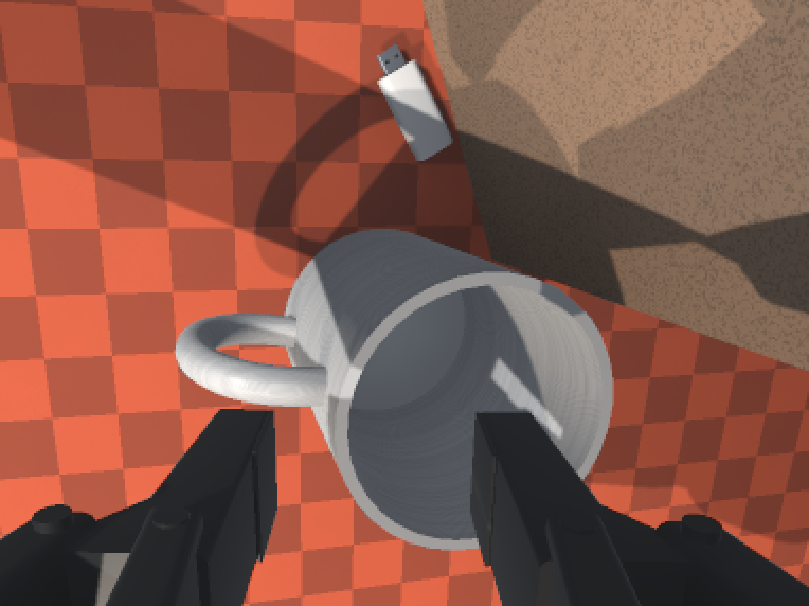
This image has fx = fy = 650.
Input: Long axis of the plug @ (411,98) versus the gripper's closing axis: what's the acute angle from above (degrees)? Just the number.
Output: 60
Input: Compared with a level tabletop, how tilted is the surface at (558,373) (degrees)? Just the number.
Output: 90
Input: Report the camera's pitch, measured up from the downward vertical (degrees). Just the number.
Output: 21
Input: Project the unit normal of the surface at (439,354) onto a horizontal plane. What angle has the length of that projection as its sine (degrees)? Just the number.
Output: 0
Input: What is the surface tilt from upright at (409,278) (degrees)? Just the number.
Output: 0
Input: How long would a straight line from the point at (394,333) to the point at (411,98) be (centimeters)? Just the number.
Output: 8.2
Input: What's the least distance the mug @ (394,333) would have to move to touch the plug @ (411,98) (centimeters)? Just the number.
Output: 2.5
